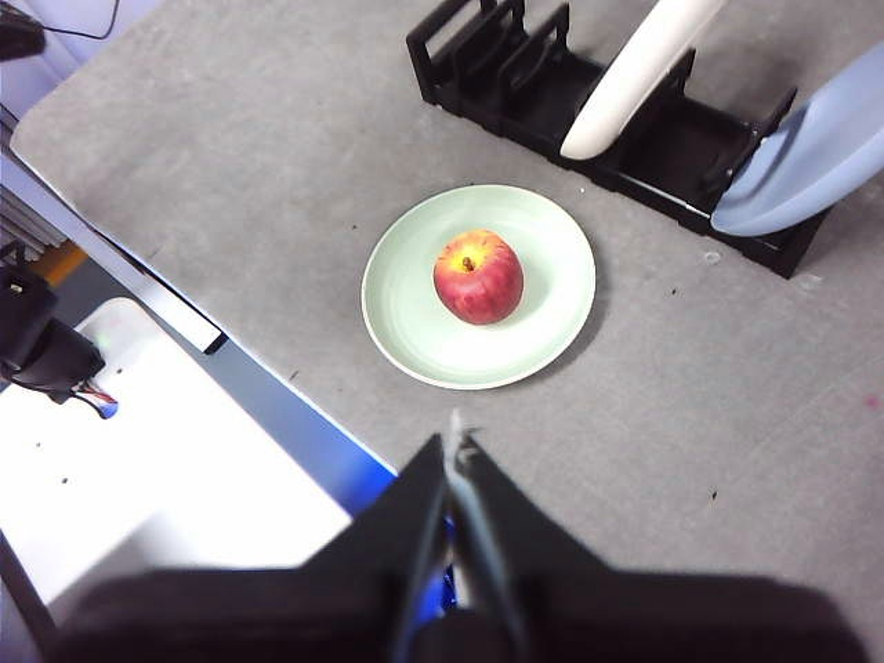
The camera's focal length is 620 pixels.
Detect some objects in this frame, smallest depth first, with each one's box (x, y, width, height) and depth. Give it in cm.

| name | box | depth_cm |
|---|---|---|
| light blue plate | [711, 43, 173, 193] | 42.0 |
| red apple | [434, 229, 89, 96] | 47.5 |
| light green plate | [362, 185, 233, 205] | 54.2 |
| black dish rack | [407, 0, 422, 278] | 56.6 |

